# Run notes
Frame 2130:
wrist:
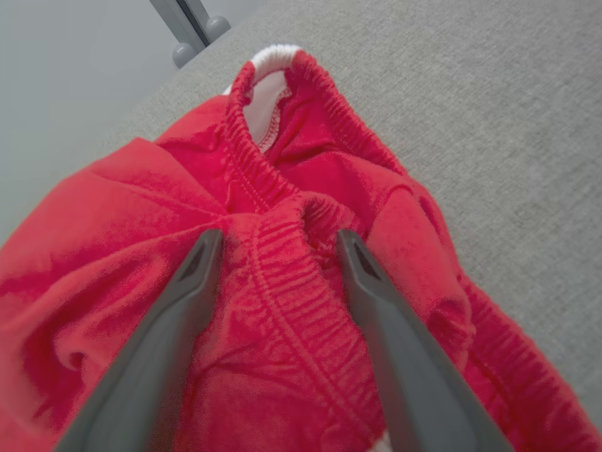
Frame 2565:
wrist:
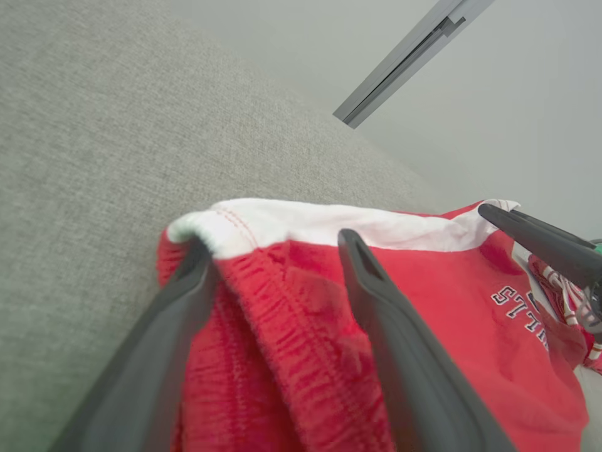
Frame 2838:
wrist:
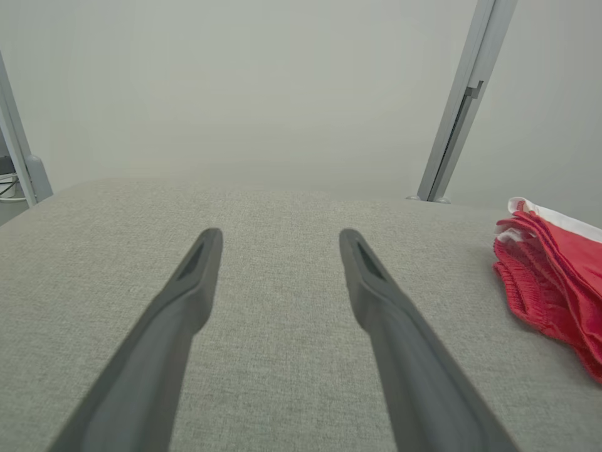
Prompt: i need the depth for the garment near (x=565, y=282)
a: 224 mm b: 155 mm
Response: a

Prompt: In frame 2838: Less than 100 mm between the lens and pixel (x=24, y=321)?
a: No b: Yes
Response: a

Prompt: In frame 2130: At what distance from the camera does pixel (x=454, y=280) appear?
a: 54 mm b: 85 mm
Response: b

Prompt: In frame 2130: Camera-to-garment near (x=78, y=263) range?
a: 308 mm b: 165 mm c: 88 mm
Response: c

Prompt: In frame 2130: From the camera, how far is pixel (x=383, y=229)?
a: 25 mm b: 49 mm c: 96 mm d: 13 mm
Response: c

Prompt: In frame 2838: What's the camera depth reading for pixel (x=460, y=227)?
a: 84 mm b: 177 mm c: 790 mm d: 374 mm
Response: d

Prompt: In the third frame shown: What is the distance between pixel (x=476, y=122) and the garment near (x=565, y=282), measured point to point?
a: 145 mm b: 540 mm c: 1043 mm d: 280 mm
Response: b

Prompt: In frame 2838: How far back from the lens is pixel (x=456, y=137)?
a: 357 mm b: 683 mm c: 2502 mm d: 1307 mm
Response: b

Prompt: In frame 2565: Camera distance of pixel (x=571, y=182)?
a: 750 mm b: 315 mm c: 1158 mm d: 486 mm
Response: a

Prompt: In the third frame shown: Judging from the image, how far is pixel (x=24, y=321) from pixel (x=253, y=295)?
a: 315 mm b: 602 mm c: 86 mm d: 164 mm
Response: d

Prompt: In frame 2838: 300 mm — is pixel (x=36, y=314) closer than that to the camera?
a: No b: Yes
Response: b

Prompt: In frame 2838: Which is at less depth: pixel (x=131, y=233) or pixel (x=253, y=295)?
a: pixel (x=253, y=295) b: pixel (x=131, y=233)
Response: a

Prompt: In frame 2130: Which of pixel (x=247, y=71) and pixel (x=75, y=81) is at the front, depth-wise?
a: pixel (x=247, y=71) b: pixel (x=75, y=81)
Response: a

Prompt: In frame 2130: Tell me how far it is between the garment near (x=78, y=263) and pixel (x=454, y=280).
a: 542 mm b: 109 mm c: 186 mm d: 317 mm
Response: b

